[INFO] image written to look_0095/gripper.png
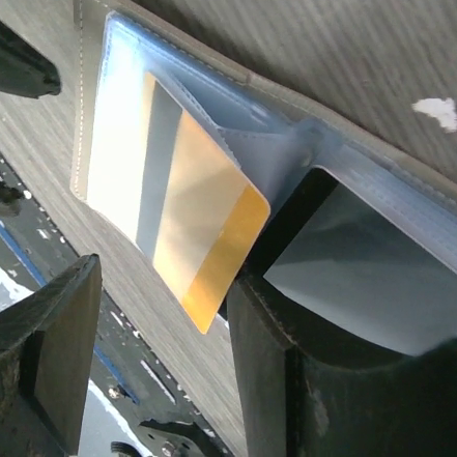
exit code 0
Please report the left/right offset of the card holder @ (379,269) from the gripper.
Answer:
Right: 6.3 centimeters
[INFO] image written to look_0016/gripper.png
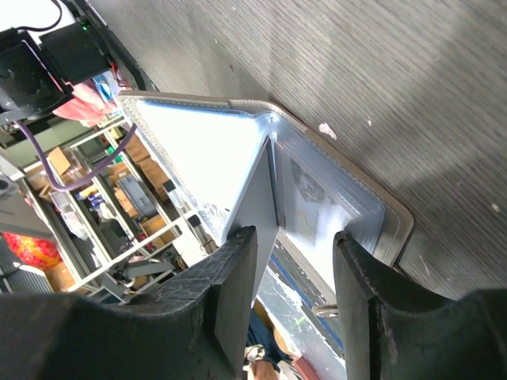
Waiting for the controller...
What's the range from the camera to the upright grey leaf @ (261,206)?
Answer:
17.0 centimeters
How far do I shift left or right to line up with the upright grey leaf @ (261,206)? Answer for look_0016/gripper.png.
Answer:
Left: 1.7 centimeters
